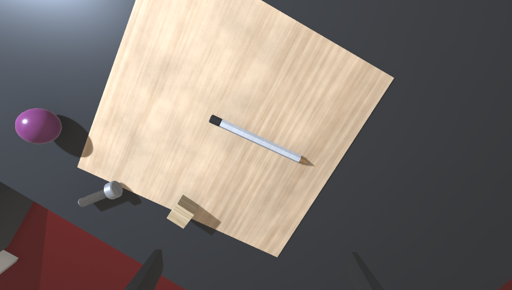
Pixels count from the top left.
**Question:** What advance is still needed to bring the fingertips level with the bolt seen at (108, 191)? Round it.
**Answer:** 20 cm

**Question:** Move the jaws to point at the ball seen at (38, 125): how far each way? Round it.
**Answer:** left 25 cm / up 2 cm

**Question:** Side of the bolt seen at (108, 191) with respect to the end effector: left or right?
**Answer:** left

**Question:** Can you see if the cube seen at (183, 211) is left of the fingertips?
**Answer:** yep

